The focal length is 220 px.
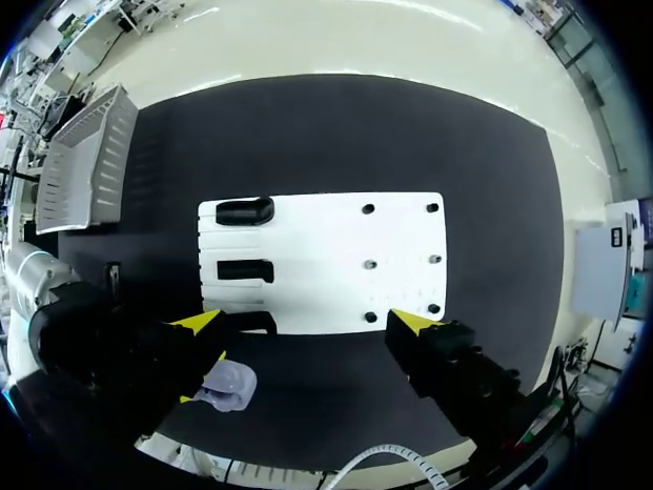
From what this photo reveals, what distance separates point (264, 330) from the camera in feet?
0.779

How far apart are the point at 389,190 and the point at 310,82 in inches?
7.18

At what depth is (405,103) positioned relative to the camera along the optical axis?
0.245 m

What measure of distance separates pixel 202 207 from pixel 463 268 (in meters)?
0.330

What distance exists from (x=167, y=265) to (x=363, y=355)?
0.887 feet

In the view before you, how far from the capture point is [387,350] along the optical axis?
24.2cm

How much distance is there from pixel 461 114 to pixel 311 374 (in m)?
0.419

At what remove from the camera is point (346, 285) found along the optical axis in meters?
0.237

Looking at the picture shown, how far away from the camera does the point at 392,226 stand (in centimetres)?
23.9

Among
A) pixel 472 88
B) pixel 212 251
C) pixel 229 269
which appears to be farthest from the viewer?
pixel 472 88

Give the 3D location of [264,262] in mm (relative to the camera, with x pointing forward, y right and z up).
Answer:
(210, -60, -17)

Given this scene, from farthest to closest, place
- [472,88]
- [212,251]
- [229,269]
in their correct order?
1. [472,88]
2. [212,251]
3. [229,269]

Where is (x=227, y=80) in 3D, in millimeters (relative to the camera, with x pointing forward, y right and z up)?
(239, -144, 244)

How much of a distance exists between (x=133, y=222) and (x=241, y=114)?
222 mm

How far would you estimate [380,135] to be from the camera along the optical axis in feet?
0.800

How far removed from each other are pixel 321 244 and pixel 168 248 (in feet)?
0.645

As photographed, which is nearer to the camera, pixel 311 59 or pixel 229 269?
pixel 229 269

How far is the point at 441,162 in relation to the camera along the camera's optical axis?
24.6 centimetres

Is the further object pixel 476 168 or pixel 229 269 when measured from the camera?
pixel 476 168

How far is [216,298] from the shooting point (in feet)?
0.764

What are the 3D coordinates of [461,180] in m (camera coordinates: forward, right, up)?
(0.246, 0.179, 0.083)

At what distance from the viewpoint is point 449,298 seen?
245 millimetres

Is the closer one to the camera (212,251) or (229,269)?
(229,269)
